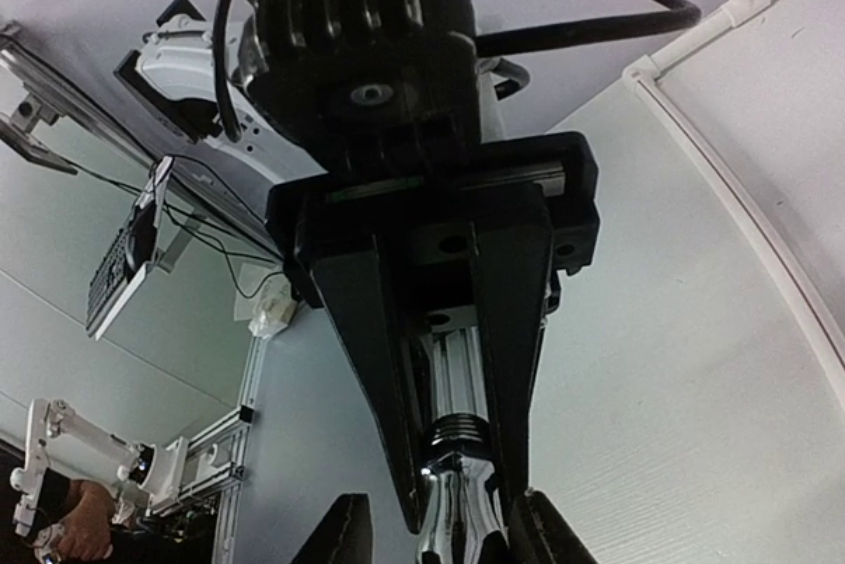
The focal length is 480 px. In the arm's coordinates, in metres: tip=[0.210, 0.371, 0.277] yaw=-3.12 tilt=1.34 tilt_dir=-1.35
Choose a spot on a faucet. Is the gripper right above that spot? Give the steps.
Faucet: at (461, 539)
Going straight down, the gripper lands at: (456, 515)
Error right in the image ≈ 0.002 m
Error up in the image ≈ -0.005 m
Image right, in the arm's axes = (cos(yaw), sin(yaw)) = (cos(-3.12), sin(-3.12)) = (-1.000, -0.022)
Image up, in the arm's axes = (-sin(yaw), cos(yaw)) = (0.022, -1.000)
Move = error right × image right + error up × image up = 0.002 × (-1.000, -0.022) + (-0.005) × (0.022, -1.000) = (-0.002, 0.005) m
Target = tip + move = (0.210, 0.371) + (-0.002, 0.005) = (0.208, 0.376) m
Length of the move = √((-0.002)² + 0.005²) = 0.005 m
Lined up (within 0.02 m)? 0.005 < 0.02, so yes
